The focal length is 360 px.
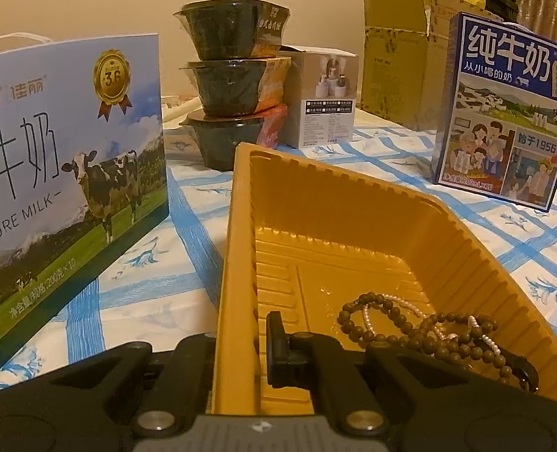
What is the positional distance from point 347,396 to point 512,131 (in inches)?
22.38

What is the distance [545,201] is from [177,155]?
64.2cm

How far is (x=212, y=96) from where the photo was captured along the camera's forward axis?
1.640 feet

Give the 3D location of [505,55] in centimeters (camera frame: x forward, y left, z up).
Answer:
(41.7, -35.0, 26.1)

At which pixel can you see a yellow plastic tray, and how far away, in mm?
(486, 258), 249 mm

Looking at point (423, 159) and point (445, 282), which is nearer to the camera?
point (445, 282)

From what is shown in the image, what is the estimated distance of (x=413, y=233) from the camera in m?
0.341

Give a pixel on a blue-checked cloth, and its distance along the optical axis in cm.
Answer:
[185, 254], 32.9 cm

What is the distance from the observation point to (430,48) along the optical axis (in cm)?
79.2

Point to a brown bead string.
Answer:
(428, 335)

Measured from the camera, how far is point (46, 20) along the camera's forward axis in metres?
0.773

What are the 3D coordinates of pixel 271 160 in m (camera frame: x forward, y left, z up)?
(0.301, 0.006, 0.056)

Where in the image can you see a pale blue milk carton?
[27, 187]

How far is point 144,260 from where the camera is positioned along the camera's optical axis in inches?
12.48

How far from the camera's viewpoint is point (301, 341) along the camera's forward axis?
0.106 m

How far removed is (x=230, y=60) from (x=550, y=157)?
0.531m

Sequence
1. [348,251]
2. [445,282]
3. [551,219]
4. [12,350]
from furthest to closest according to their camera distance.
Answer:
1. [551,219]
2. [348,251]
3. [445,282]
4. [12,350]

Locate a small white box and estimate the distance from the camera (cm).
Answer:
(326,96), 62.8 cm

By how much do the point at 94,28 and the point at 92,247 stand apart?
0.946m

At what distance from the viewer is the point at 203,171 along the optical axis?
528mm

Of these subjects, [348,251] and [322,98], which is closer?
[348,251]

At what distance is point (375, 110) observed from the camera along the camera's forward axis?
1.037m

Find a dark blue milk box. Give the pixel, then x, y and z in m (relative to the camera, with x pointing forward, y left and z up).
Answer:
(509, 110), at (0.453, -0.366, 0.181)
